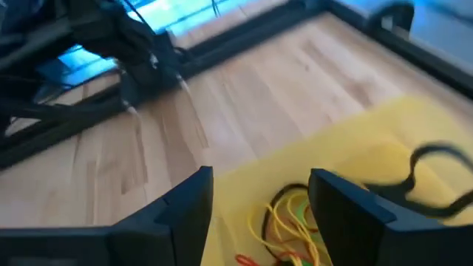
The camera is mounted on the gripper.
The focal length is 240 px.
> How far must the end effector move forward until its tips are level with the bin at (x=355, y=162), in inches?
5.8
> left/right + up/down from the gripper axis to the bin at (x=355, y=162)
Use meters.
0.118 right; 0.071 down
